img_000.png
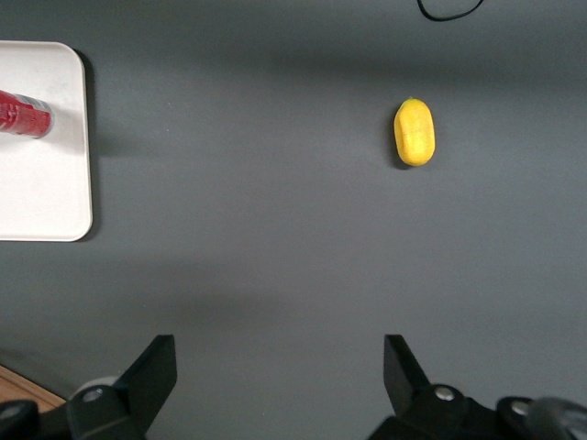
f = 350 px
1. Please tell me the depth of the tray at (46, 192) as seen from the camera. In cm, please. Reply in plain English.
The distance between the camera and the tray at (46, 192) comes out to 48.5cm.
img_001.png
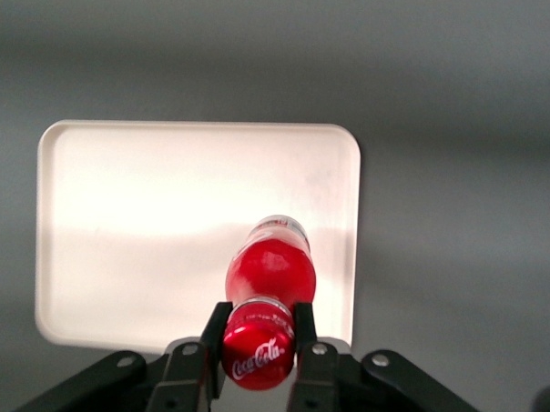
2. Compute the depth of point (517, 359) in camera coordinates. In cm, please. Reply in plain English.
Point (517, 359) sits 36.7cm from the camera.
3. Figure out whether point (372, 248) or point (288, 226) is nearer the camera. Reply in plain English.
Looking at point (288, 226) and point (372, 248), the camera sits closer to point (288, 226).
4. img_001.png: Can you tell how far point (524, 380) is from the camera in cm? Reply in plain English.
The distance from the camera to point (524, 380) is 36.7cm.
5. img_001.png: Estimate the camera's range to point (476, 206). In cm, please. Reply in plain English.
The depth of point (476, 206) is 36.8cm.
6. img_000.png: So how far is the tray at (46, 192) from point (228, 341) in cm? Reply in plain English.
The segment joining the tray at (46, 192) and point (228, 341) has a length of 32.9cm.
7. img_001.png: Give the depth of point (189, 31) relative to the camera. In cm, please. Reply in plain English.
The camera is separated from point (189, 31) by 39.4cm.
